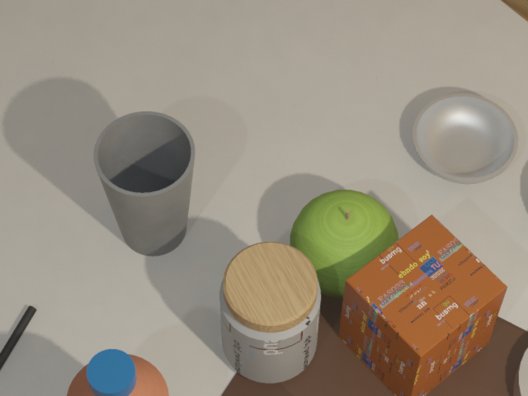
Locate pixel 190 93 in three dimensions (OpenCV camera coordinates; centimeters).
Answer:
(-6.1, -8.7, 114.0)

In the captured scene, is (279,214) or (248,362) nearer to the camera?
(248,362)

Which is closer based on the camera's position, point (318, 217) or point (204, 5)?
point (318, 217)

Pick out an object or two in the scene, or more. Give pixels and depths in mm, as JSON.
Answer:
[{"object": "bowl", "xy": [464, 138], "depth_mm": 1114}, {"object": "cup", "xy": [145, 167], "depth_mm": 1048}]

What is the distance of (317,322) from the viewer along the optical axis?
0.966m

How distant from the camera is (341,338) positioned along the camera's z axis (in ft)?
3.343

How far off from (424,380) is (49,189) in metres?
0.340

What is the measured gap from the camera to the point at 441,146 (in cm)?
110.9

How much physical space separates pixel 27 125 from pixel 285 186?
219 millimetres

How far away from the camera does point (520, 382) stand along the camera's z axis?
97.9cm

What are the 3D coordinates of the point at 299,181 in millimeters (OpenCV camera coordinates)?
(28, -14, 1096)

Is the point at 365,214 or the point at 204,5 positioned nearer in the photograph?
the point at 365,214

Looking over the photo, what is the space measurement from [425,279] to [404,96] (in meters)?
0.242

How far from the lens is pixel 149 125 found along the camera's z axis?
100.8 cm

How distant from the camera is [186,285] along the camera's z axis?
3.436ft

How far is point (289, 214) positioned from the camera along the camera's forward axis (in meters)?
1.081

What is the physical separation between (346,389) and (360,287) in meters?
0.100

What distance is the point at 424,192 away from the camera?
109.1 centimetres
